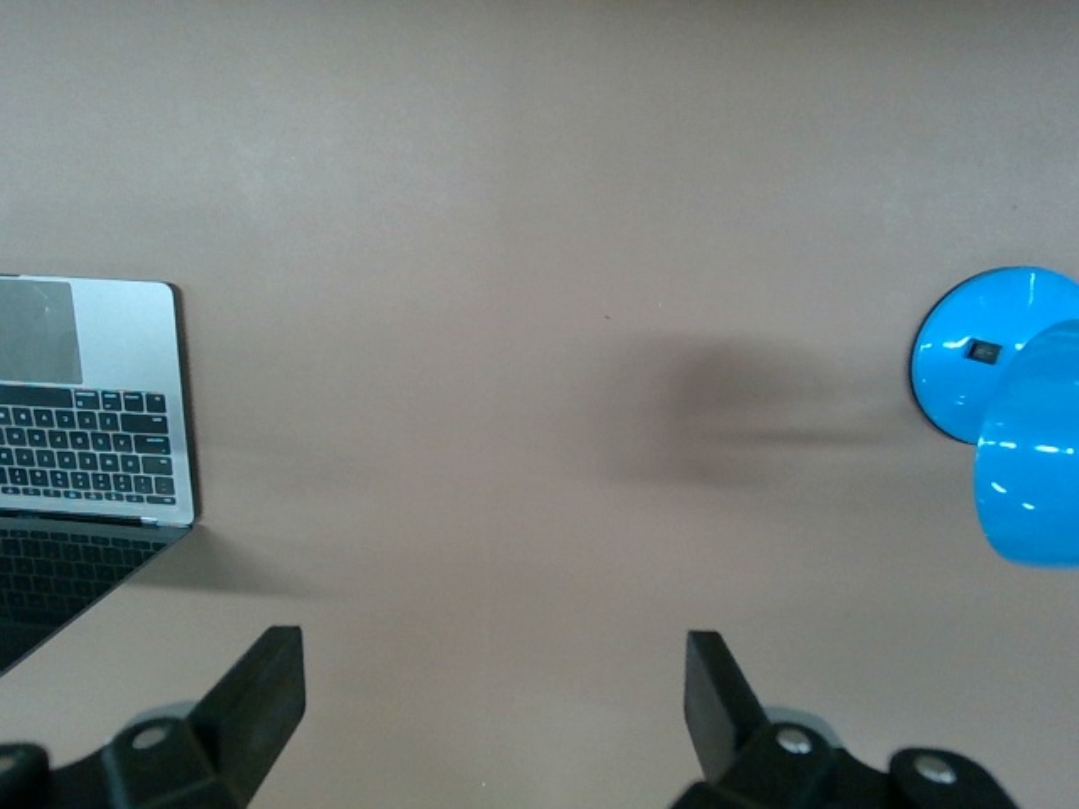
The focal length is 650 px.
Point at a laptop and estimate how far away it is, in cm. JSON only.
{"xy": [95, 417], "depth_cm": 55.2}
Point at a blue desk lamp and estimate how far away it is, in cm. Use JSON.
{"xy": [995, 358], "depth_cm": 48.8}
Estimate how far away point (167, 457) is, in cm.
55.8
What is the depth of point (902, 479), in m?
0.536
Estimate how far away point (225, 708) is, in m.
0.114
